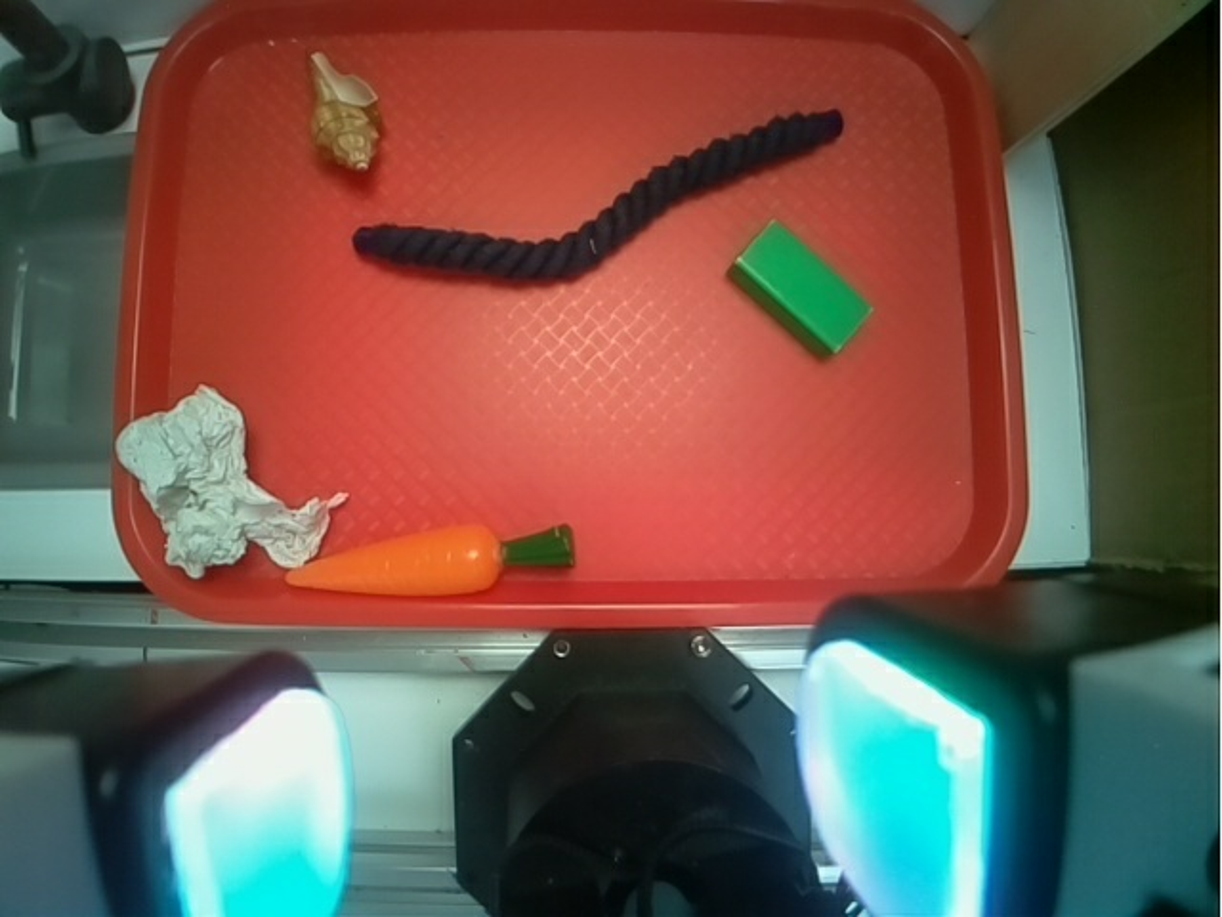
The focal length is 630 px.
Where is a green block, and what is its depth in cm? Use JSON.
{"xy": [802, 287], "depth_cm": 27.6}
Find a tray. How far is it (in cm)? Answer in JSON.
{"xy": [575, 421], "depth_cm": 28.4}
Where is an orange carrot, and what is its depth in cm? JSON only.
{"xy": [409, 564], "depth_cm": 26.4}
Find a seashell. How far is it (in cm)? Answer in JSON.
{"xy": [348, 113], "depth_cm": 25.9}
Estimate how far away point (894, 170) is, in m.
0.294
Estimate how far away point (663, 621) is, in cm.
26.9
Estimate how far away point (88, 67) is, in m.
0.278
